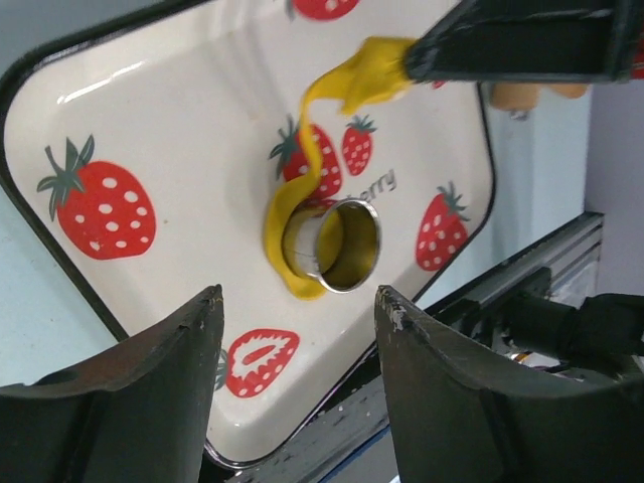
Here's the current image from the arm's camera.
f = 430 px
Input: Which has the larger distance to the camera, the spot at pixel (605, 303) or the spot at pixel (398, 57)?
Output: The spot at pixel (605, 303).
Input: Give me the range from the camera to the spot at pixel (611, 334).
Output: 16.7 inches.
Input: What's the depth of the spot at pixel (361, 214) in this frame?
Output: Close to 11.2 inches.
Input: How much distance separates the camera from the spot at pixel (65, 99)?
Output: Close to 7.2 inches.
